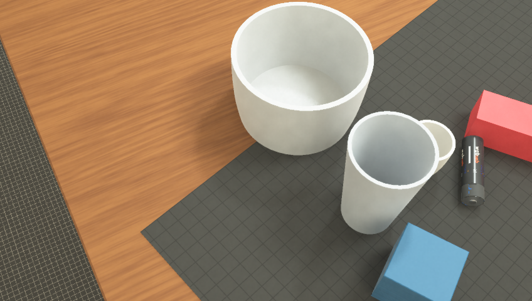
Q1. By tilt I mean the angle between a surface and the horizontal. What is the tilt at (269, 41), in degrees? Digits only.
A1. 87

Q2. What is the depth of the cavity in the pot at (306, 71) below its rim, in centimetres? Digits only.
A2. 8.4

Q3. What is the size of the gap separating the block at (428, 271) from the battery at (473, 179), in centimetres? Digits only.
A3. 7.2

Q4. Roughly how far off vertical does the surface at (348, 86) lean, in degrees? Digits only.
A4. 8

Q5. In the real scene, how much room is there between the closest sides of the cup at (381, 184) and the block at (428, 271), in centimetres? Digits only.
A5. 1.2

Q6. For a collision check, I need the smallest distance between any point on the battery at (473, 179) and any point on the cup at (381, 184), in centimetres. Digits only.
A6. 6.4

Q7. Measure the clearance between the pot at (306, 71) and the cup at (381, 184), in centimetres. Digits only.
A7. 3.7

